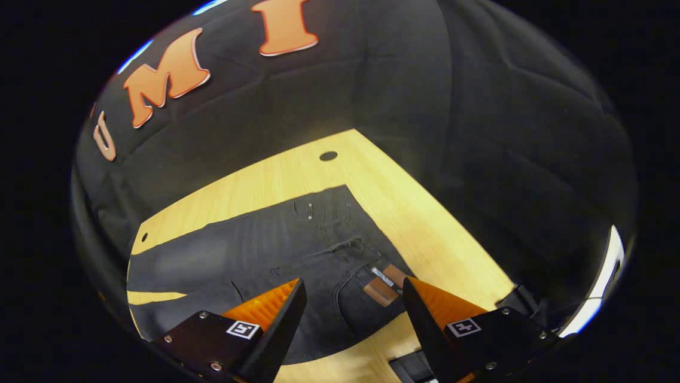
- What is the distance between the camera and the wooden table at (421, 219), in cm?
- 33 cm.
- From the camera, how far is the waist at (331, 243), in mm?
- 308 mm.
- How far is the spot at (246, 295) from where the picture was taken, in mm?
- 244 mm.
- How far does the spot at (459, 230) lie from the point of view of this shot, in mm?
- 295 mm.
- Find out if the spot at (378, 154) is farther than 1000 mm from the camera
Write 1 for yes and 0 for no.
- 0
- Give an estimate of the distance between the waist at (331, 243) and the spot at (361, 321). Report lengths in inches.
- 6 in.
